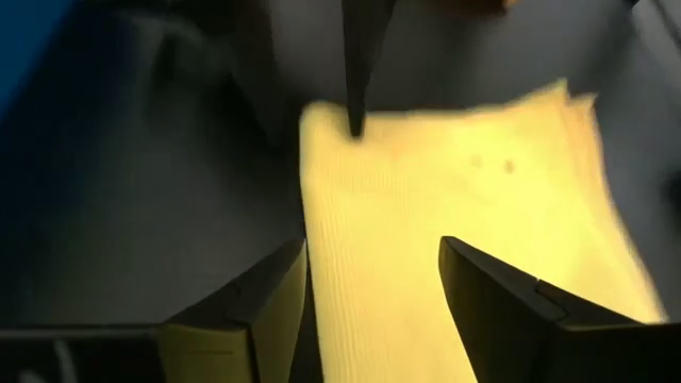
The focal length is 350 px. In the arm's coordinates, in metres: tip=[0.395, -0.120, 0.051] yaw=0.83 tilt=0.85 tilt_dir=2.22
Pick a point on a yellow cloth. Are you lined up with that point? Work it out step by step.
Yellow cloth: at (483, 176)
Going straight down, the gripper lands at: (341, 292)
Offset right in the picture ≈ 0.083 m
Offset up in the picture ≈ 0.069 m
Picture right, in the arm's axes = (cos(yaw), sin(yaw)) = (cos(0.83), sin(0.83)) = (0.675, 0.738)
Picture up, in the arm's axes = (-sin(yaw), cos(yaw)) = (-0.738, 0.675)
Move = offset right * picture right + offset up * picture up = 0.083 * (0.675, 0.738) + 0.069 * (-0.738, 0.675) = (0.005, 0.108) m
New position = tip + move = (0.395, -0.120) + (0.005, 0.108) = (0.400, -0.012) m
Length of the move = sqrt(0.005^2 + 0.108^2) = 0.108 m
Lined up (within 0.02 m)? 0.108 >= 0.02, so no
